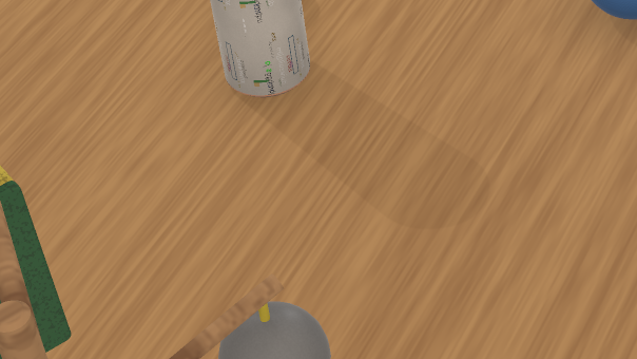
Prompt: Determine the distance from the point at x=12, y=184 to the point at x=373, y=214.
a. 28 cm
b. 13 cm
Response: a

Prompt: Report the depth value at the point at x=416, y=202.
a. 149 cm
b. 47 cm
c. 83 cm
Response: c

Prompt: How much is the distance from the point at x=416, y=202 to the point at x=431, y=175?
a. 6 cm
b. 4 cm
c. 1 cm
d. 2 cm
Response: d

